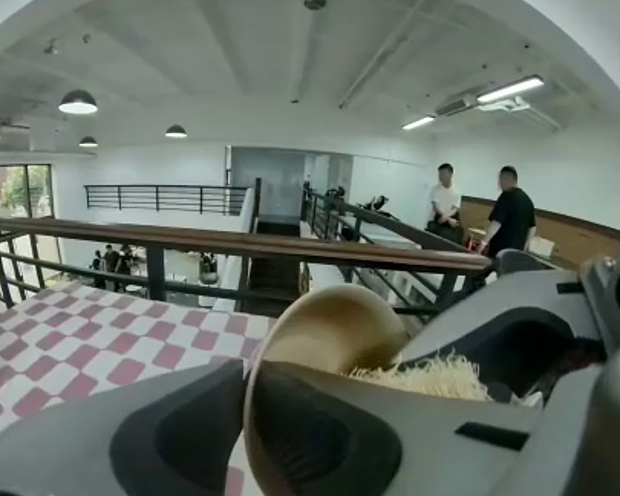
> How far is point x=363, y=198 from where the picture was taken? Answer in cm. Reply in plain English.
The range from the camera to point x=363, y=198 is 660.6 centimeters.
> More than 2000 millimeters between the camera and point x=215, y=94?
yes
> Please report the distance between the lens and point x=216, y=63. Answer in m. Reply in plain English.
The camera is separated from point x=216, y=63 by 3.422 meters.
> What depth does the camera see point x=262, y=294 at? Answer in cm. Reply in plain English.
The camera is separated from point x=262, y=294 by 83.2 centimeters.
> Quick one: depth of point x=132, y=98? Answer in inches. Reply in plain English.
Along the camera's viewing axis, point x=132, y=98 is 149.7 inches out.
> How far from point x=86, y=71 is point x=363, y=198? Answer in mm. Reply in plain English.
Taking depth into account, point x=363, y=198 and point x=86, y=71 are 7058 millimeters apart.
